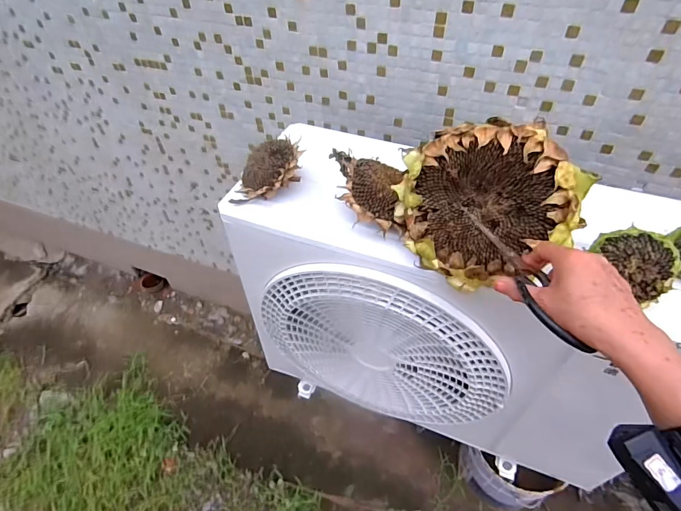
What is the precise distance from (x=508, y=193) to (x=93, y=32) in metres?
1.087

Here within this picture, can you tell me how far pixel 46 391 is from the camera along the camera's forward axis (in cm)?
158.6

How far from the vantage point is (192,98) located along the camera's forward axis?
1.052m

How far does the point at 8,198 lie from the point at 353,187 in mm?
1942

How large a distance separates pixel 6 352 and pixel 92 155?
96.8 cm

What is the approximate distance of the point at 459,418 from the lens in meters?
0.817

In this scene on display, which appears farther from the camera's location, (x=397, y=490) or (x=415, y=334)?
(x=397, y=490)

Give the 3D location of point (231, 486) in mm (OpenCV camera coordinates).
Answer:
(-374, 789, 1373)

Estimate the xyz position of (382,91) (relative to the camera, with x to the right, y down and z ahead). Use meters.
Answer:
(0.088, -0.345, 0.842)

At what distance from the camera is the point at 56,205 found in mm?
1723

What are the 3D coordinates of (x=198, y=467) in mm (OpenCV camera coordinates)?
(-499, 744, 1409)

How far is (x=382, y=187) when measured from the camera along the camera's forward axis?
0.579 m

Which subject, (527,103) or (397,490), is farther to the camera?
(397,490)

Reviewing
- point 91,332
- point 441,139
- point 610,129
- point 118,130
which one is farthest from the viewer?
point 91,332

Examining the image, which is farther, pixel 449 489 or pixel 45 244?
pixel 45 244

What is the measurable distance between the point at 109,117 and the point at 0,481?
1278mm

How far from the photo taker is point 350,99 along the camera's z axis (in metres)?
0.885

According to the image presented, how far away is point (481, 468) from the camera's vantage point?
1159 mm

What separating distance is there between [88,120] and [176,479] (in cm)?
122.2

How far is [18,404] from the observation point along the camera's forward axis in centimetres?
155.9

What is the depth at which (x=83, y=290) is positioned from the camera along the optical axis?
1900 millimetres

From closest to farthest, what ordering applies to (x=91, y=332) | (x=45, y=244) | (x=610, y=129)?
1. (x=610, y=129)
2. (x=91, y=332)
3. (x=45, y=244)

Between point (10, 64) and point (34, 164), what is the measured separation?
47.6 cm
